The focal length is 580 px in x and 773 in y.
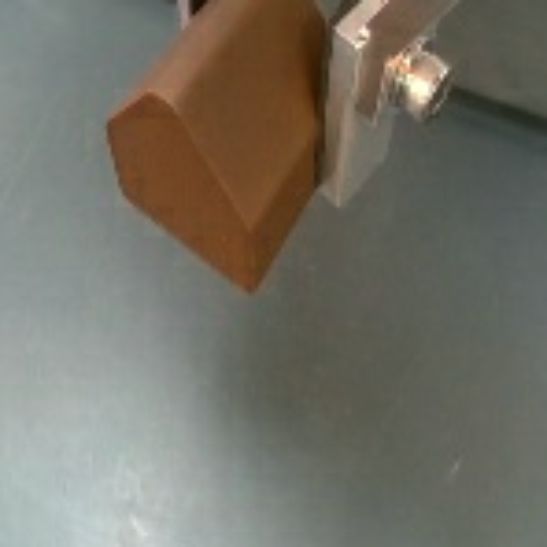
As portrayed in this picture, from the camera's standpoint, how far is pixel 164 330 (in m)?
0.223

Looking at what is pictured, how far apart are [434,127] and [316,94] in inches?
6.44

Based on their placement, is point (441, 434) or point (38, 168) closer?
point (441, 434)

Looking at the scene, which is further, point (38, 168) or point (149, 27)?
point (149, 27)

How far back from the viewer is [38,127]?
0.255 m

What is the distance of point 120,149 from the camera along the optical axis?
0.420 ft

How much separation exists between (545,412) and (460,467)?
3.8 centimetres

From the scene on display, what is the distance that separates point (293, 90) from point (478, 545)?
143 millimetres

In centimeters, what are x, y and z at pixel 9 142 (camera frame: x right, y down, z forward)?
(-11.8, -4.4, 25.1)

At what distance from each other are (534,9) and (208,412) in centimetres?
19.3

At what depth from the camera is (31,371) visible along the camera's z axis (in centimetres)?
21.3

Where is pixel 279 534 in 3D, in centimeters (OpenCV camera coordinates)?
(0.2, 6.5, 19.9)

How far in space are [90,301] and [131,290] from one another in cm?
1.6

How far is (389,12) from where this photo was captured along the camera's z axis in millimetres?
104

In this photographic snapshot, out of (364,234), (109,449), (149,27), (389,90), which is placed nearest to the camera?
(389,90)

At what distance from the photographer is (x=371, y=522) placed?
202mm

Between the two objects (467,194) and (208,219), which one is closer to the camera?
(208,219)

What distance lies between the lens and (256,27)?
0.112 m

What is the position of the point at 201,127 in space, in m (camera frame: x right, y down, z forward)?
(-0.014, -0.021, 0.108)

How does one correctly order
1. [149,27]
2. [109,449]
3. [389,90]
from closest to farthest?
[389,90], [109,449], [149,27]

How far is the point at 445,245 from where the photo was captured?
0.805ft

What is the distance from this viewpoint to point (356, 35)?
0.103 m

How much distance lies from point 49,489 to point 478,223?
0.187 m
